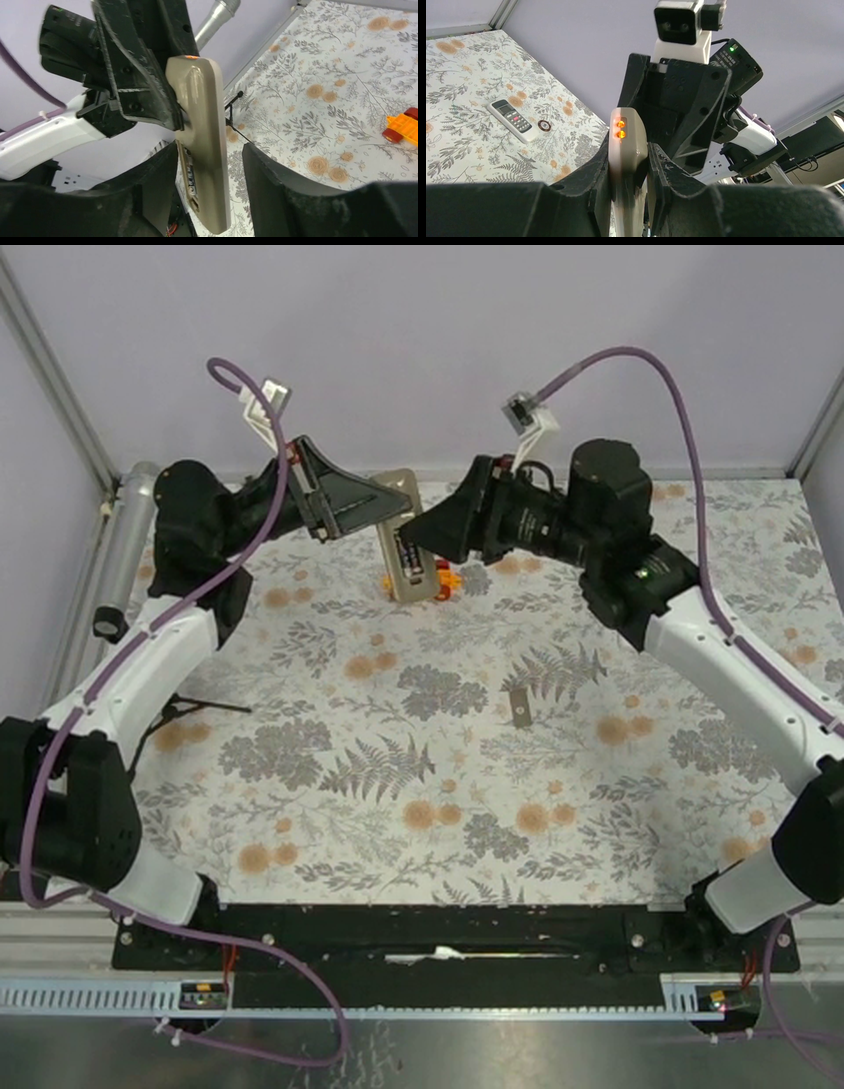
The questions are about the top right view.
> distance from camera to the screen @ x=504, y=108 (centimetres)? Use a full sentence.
The screen @ x=504, y=108 has a depth from the camera of 53.9 centimetres.
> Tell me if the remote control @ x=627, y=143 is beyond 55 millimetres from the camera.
yes
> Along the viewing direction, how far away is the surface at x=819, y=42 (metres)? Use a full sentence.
The distance between the lens and the surface at x=819, y=42 is 0.675 metres.
